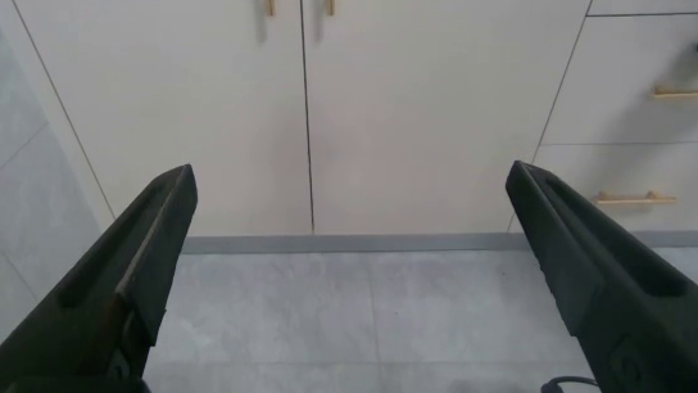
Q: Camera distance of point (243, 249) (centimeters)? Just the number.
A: 104.3
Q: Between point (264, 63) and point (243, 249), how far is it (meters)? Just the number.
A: 0.542
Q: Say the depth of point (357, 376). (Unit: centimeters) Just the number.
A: 82.9
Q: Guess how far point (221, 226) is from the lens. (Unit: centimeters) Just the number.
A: 90.1
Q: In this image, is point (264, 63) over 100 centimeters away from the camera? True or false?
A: false
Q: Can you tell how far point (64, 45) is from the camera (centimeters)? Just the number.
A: 61.6
